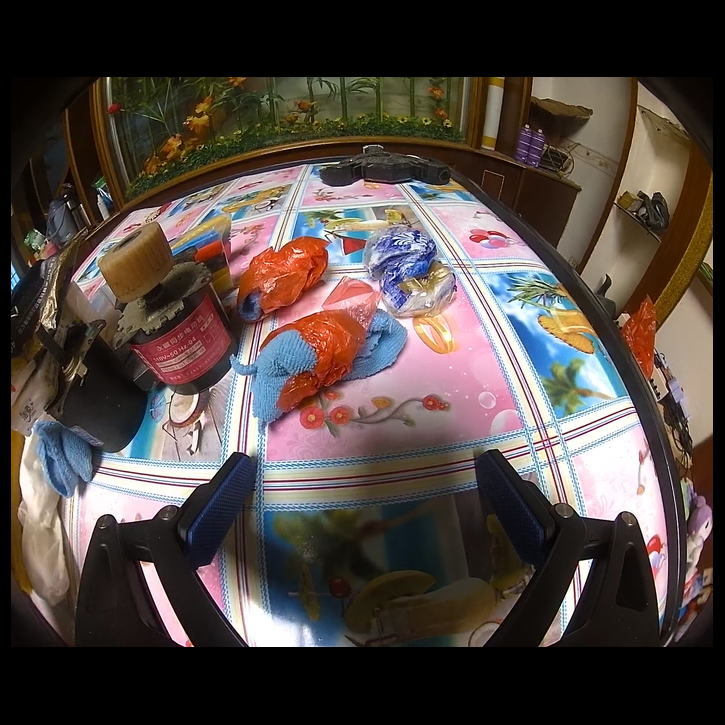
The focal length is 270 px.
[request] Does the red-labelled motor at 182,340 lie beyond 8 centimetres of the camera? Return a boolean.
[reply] true
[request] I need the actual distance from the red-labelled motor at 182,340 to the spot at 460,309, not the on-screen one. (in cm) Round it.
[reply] 17 centimetres
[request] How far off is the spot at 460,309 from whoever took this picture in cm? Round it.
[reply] 17 centimetres
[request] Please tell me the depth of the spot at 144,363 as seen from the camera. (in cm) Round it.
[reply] 12 centimetres
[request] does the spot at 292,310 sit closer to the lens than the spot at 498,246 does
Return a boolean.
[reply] true
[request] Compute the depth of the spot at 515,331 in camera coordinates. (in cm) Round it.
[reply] 16 centimetres
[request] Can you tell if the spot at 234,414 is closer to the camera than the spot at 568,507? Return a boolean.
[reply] false
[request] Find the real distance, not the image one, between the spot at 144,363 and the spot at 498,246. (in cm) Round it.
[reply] 30 centimetres
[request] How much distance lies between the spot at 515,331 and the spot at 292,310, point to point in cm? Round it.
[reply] 15 centimetres
